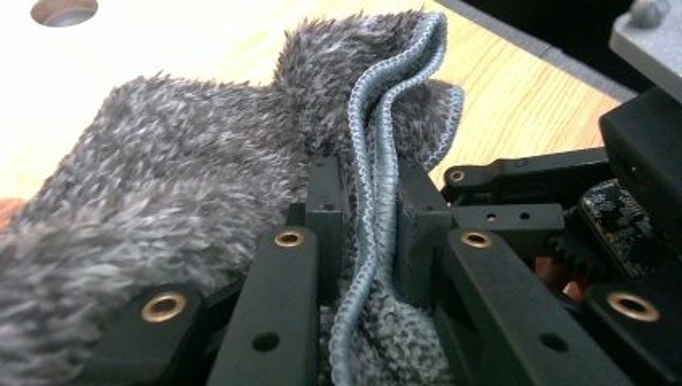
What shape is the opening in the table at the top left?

The opening looks round.

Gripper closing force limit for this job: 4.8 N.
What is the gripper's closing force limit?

4.8 N

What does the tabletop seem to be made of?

The tabletop seems to be made of light wood or a wood-look material.

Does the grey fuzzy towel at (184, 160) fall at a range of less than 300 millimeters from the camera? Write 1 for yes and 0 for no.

1

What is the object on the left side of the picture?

It is a fuzzy grey cloth, like a towel.

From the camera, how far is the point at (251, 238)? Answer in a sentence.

The point at (251, 238) lies at roughly 94 millimeters from the camera.

